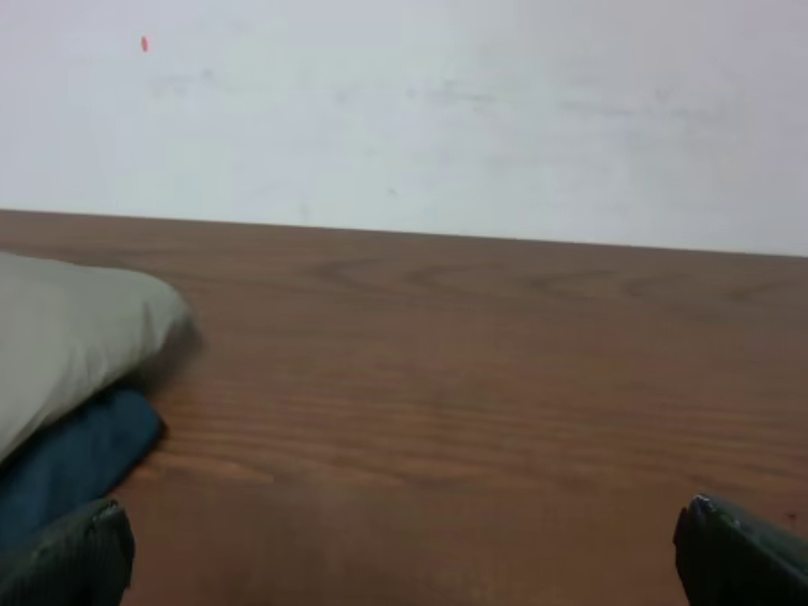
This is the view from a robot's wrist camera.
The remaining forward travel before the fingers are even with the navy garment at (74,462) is 0.150 meters.
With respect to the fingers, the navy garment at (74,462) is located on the left.
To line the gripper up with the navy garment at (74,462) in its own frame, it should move 0.161 meters to the left and 0.112 meters down.
